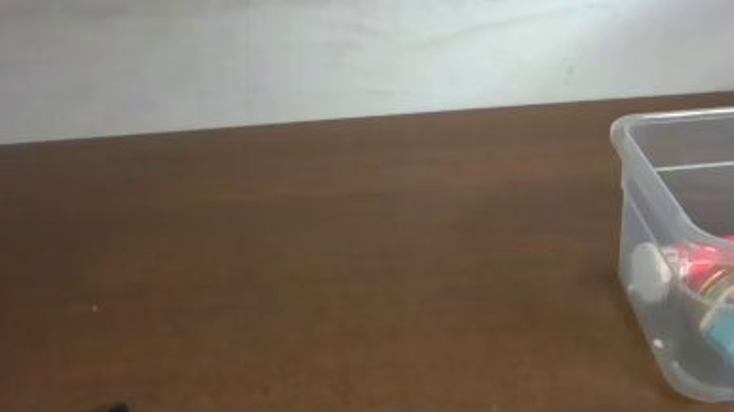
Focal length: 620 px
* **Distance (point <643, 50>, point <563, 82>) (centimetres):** 8.3
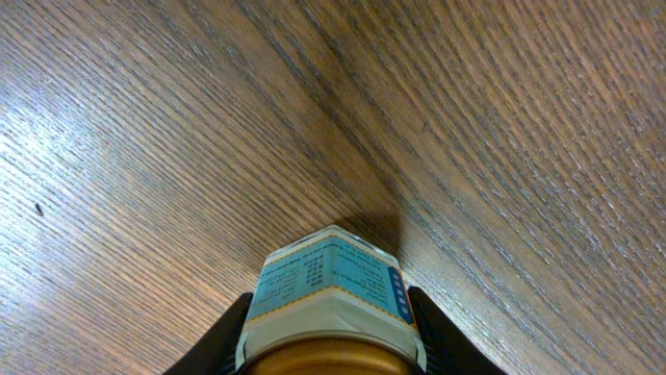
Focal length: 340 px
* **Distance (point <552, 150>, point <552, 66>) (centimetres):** 2.3
